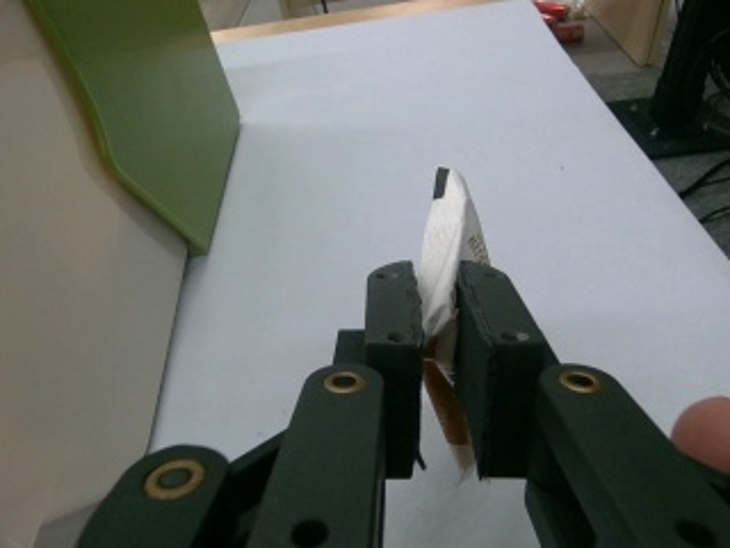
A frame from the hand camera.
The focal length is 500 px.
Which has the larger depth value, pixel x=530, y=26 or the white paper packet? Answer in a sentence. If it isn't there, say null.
Comparing how far pixel x=530, y=26 and the white paper packet are from the camera, the farther is pixel x=530, y=26.
